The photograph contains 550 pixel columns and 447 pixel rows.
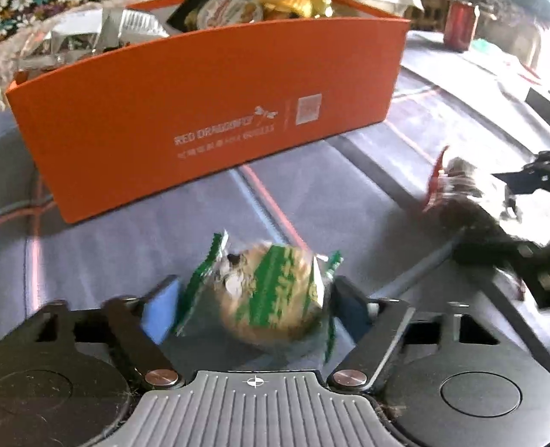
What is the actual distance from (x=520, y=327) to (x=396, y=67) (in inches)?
8.81

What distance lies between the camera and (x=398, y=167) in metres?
0.241

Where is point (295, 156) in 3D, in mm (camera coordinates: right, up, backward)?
(16, 50, -240)

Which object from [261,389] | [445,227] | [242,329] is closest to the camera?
[261,389]

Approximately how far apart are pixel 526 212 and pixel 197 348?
275mm

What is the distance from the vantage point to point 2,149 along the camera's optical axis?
0.242m

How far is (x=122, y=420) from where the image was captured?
0.154 feet

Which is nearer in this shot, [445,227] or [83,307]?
[83,307]

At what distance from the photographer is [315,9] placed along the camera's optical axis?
23.5cm

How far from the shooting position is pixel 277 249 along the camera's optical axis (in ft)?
0.474

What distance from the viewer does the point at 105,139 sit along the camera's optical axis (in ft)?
0.521

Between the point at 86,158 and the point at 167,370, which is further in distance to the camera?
the point at 86,158

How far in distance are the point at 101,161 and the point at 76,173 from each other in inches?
0.70

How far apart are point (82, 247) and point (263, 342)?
0.130m

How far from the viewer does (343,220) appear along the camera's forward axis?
202 millimetres

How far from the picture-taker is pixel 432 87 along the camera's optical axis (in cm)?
36.0

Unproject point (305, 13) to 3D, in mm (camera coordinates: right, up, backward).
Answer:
(28, 179, -231)
